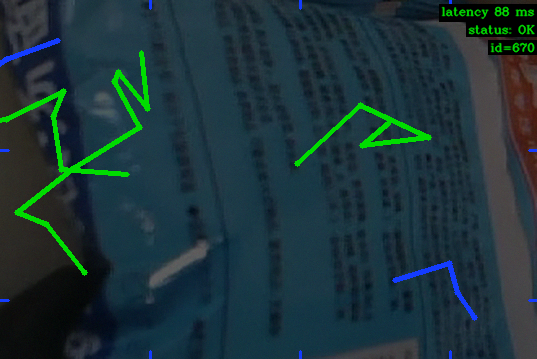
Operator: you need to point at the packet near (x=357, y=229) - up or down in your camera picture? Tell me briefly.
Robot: Head up to aim at the packet near (x=357, y=229).
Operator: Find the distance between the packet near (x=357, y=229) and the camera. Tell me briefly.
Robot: 12.1 centimeters, roughly.
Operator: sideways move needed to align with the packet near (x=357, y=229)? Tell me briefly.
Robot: Maybe 0.4 centimeters left.
